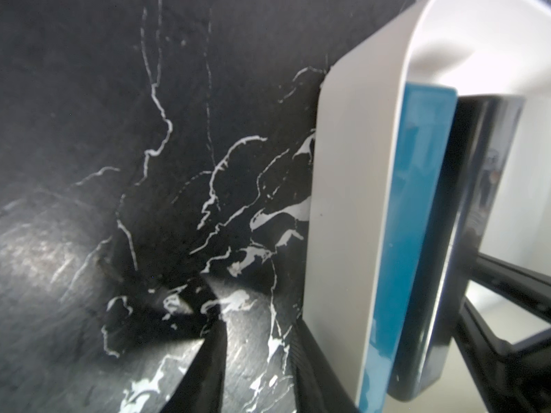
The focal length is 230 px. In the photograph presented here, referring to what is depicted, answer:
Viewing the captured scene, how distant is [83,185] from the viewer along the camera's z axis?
0.213ft

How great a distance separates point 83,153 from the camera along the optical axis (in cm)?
6.3

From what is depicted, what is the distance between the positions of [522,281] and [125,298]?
0.559 feet

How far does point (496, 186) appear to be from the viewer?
90 millimetres

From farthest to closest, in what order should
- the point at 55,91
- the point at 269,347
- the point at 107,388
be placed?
the point at 269,347, the point at 107,388, the point at 55,91

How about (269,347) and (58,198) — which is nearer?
(58,198)

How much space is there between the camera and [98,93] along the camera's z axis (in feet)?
0.202

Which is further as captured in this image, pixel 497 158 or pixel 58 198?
pixel 497 158

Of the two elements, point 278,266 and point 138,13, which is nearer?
point 138,13

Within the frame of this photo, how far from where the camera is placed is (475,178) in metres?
0.082

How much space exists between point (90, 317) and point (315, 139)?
102 millimetres

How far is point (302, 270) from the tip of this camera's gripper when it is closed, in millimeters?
31

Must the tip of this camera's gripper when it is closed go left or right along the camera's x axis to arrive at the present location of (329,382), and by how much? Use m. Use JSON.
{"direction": "right", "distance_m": 0.021}

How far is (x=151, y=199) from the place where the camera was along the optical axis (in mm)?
74

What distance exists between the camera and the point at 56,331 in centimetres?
7.0

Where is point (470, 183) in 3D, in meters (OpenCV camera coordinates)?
(0.066, -0.007, 0.082)

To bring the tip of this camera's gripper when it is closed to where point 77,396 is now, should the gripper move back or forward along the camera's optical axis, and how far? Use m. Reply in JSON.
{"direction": "back", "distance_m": 0.018}

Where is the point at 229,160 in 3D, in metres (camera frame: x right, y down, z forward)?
(-0.017, -0.016, 0.083)

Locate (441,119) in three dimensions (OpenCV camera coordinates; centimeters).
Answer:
(5.0, -2.5, 7.2)

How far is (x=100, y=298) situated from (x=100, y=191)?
0.112 ft

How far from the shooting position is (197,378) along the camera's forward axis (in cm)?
6.4

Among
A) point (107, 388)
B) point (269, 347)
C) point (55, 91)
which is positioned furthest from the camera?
point (269, 347)

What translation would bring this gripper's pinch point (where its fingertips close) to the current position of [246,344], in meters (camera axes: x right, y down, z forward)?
(-0.008, 0.010, 0.010)

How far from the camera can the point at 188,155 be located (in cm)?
7.6

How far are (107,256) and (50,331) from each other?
0.028 meters

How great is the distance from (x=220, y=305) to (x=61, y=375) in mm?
56

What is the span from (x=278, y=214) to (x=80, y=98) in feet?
0.241
